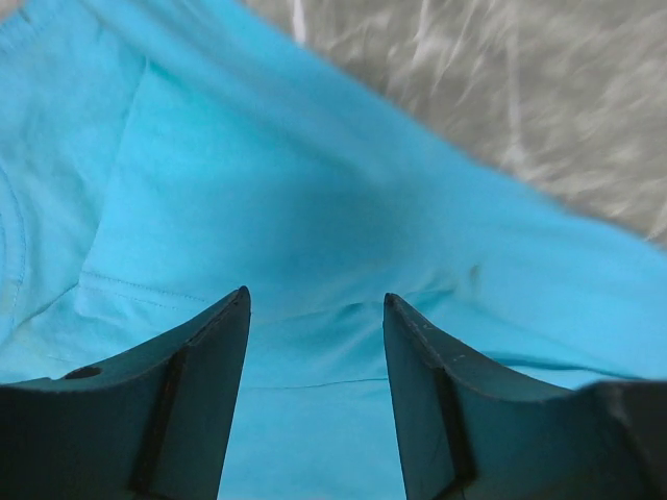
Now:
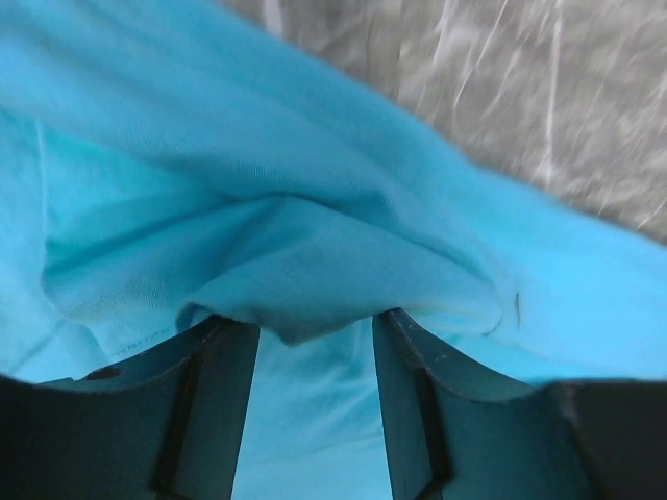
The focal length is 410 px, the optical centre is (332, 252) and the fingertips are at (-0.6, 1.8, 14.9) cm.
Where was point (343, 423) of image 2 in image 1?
[344, 360]
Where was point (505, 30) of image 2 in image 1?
[469, 41]
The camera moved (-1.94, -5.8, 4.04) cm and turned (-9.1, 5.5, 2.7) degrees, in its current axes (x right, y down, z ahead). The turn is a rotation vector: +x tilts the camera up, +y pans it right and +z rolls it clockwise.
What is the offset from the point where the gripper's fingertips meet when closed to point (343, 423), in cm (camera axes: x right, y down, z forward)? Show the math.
Same point in image 1: (344, 360)
Lens distortion: small
Corrected for the turn = (344, 360) rotated by (9.1, -5.5, -2.7) degrees = (308, 293)
Shift in y = 293 - 423 = -130 px
Pixels from centre = 293 - 252 = 41 px
Depth = (focal length * move down - pixels from centre * move ahead) / shift = (410 * (-5.8) - 41 * 4.04) / (-130) = (-2378 - 165.64) / (-130) = -2543.64 / (-130) = 19.6 cm
Right of the camera = (x - centre x) * depth / focal length = (343 - 332) * 19.6 / 410 = 0.5 cm
Down from the camera = (y - centre y) * depth / focal length = (423 - 252) * 19.6 / 410 = 8.2 cm
From the fingertips = (right, down, depth) - fingertips = (0.5, 8.2, 19.6) - (-0.6, 1.8, 14.9) = (1.1, 6.4, 4.7) cm
If I closed now, would that point be between the fingertips? no
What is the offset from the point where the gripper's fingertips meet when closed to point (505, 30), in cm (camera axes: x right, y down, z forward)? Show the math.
Same point in image 1: (469, 41)
Lens distortion: small
Corrected for the turn = (469, 41) rotated by (9.1, -5.5, -2.7) degrees = (426, -48)
Shift in x = 426 - 505 = -79 px
Pixels from centre = 426 - 332 = 94 px
Depth = (focal length * move right - pixels from centre * move ahead) / shift = (410 * (-1.94) - 94 * 4.04) / (-79) = (-795.4 - 379.76) / (-79) = -1175.16 / (-79) = 14.9 cm
Right of the camera ~ 6.4 cm
Down from the camera ~ -8.2 cm
From the fingertips = (right, down, depth) - fingertips = (6.4, -8.2, 14.9) - (-0.6, 1.8, 14.9) = (7.0, -10.0, 0.0) cm
If I closed now, would that point be between the fingertips? no
